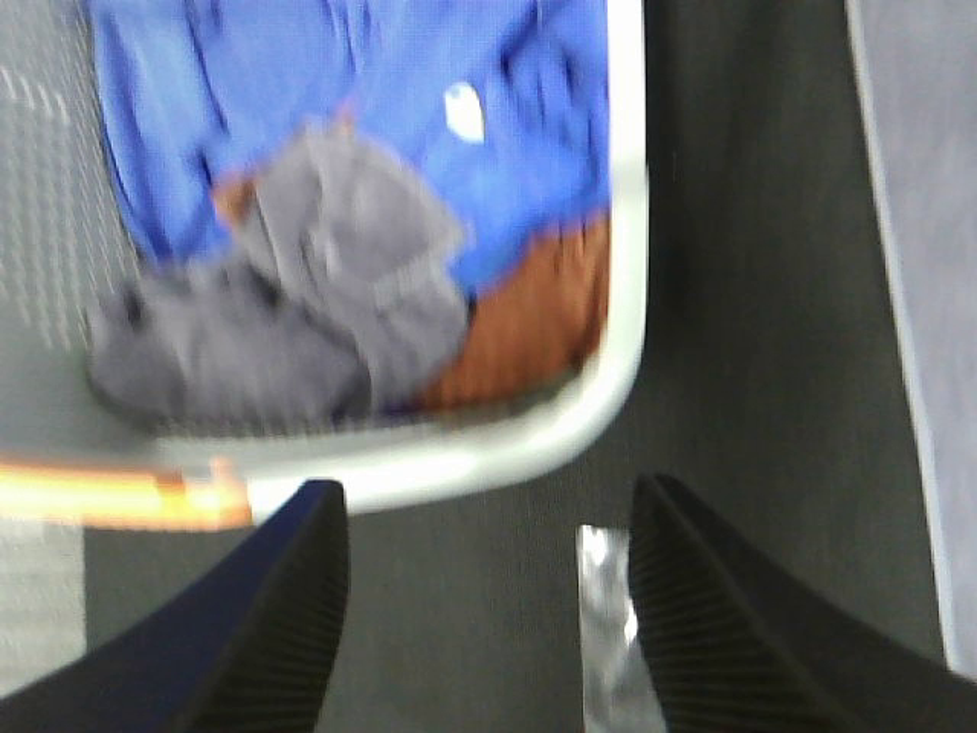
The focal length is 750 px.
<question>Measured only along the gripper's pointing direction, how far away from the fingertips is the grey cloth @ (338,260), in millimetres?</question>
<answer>222 millimetres</answer>
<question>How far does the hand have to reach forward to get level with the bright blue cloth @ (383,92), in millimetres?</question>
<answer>248 millimetres</answer>
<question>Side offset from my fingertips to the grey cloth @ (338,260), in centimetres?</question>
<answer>left 6.2 centimetres</answer>
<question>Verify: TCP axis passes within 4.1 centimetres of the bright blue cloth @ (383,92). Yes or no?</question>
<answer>no</answer>
